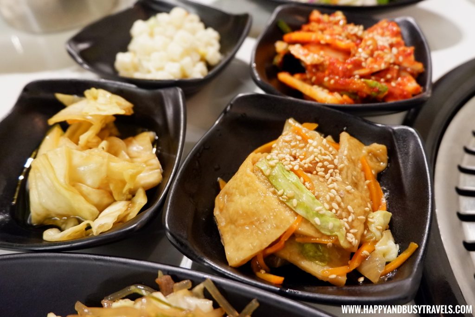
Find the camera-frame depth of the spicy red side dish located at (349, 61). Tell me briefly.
Looks like 28.3 cm.
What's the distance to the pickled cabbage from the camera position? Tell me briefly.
23.0 cm.
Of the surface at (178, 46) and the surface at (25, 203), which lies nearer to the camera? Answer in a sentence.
The surface at (25, 203) is the nearer one.
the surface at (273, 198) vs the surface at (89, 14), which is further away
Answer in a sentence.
The surface at (89, 14) is further away.
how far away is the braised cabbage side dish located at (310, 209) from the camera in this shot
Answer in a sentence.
That's 20.3 cm.
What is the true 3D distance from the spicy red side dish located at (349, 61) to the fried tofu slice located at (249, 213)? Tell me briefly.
Somewhere around 12.4 cm.
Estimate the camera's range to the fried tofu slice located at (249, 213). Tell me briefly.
Close to 20.9 cm.
